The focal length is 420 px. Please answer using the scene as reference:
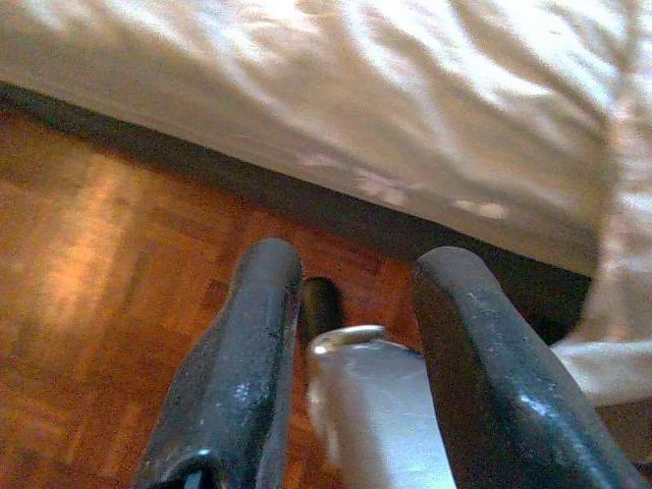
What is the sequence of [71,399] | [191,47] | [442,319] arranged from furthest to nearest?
1. [71,399]
2. [191,47]
3. [442,319]

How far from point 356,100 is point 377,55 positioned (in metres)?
0.030

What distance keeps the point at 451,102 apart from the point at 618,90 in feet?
0.300

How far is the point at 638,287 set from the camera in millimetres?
210

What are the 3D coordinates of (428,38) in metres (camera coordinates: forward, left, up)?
(0.251, -0.063, 0.127)

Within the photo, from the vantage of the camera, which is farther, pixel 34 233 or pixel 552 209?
pixel 34 233

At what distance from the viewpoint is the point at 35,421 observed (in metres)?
0.648

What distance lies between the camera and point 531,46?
24.4 cm

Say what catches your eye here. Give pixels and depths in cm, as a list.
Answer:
- floor [103,256]: 66.1 cm

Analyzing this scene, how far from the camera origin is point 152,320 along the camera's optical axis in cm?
65.6

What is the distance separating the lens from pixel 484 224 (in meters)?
0.329

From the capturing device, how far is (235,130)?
1.086 feet

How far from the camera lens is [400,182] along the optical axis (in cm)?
31.1

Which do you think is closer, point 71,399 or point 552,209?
point 552,209

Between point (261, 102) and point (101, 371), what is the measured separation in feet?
1.863

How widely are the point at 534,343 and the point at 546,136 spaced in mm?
232

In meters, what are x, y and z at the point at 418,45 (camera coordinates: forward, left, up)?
(0.252, -0.057, 0.122)

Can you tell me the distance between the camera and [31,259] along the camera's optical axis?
25.94 inches
